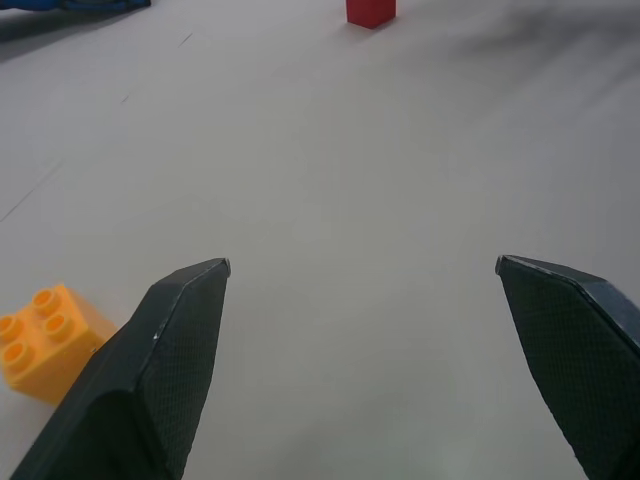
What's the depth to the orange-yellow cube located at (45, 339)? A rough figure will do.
about 145 millimetres
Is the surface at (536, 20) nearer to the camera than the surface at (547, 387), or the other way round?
the surface at (547, 387)
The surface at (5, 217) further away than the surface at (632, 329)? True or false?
true
